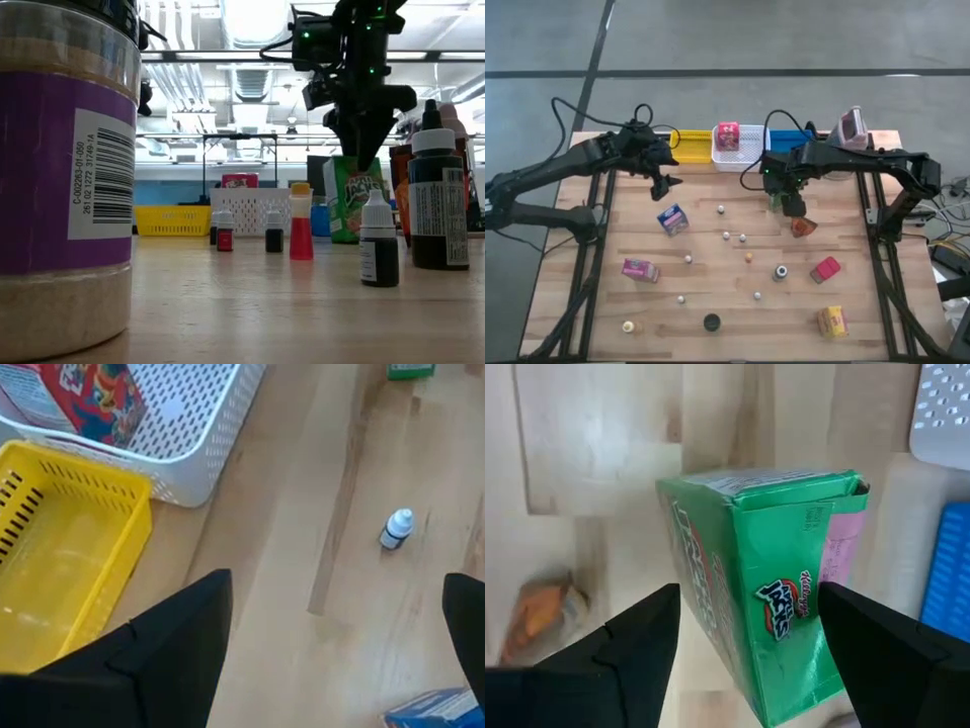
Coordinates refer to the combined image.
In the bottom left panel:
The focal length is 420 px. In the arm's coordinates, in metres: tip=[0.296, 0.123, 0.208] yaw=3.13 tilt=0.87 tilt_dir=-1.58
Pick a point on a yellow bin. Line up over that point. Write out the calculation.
Yellow bin: at (25, 549)
Spot straight below the gripper: (317, 692)
Error right in the picture: about -0.218 m
Error up in the picture: about 0.095 m
Picture right, in the arm's axes = (cos(yaw), sin(yaw)) = (cos(3.13), sin(3.13)) = (-1.000, 0.012)
Picture up, in the arm's axes = (-sin(yaw), cos(yaw)) = (-0.012, -1.000)
Move = error right * picture right + error up * picture up = -0.218 * (-1.000, 0.012) + 0.095 * (-0.012, -1.000) = (0.217, -0.098) m
New position = tip + move = (0.296, 0.123) + (0.217, -0.098) = (0.513, 0.025) m
Length of the move = sqrt(0.217^2 + (-0.098)^2) = 0.238 m
Lined up already (within 0.02 m)? 0.238 >= 0.02, so no
